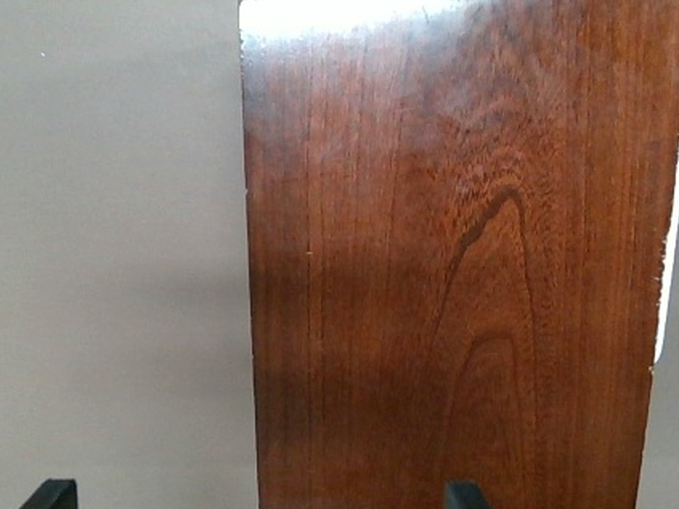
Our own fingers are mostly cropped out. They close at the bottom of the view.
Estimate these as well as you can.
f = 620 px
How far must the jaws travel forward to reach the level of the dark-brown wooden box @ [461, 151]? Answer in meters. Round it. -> 0.21
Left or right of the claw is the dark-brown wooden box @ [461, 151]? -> right
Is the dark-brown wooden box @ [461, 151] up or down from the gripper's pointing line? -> up
